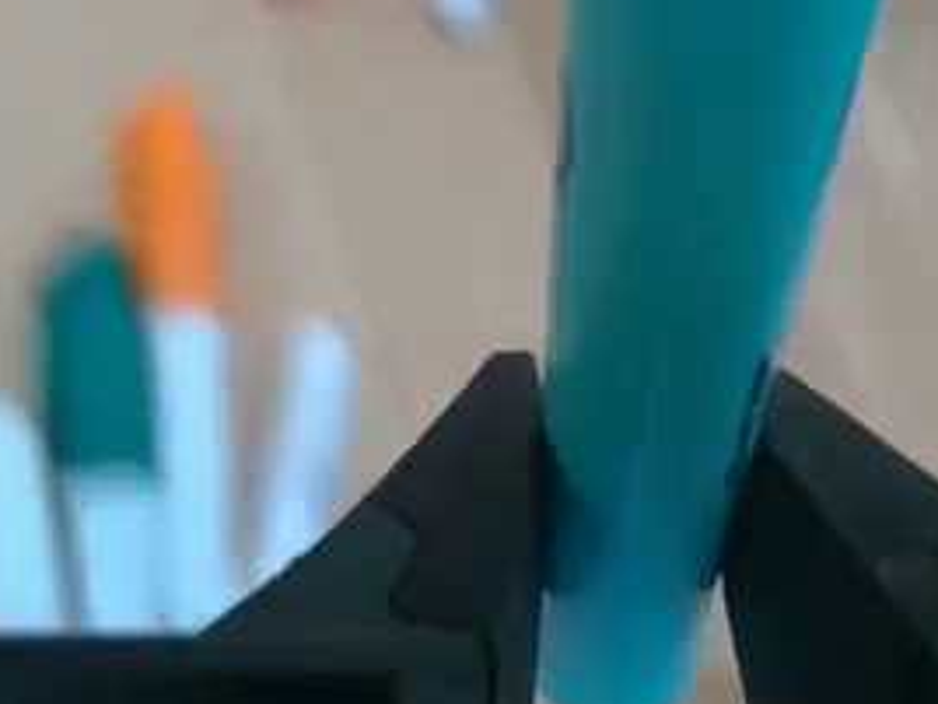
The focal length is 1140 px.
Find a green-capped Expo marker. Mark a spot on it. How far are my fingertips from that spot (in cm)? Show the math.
Where the fingertips would meet: pixel (627, 429), depth ≈ 10.9 cm
Green-capped Expo marker: pixel (89, 306), depth ≈ 17.1 cm
Ahead = object depth − fingertip depth = 17.1 − 10.9 = 6.2 cm
Right of the fingertips ≈ -7.5 cm
Down from the fingertips ≈ -0.8 cm
Distance = √(ahead² + right² + down²) = √(6.2² + (-7.5)² + (-0.8)²) = 9.8 cm
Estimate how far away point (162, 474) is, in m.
0.169
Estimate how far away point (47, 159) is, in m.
0.185
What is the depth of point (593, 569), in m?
0.089
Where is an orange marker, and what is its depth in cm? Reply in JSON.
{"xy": [166, 180], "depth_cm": 18.2}
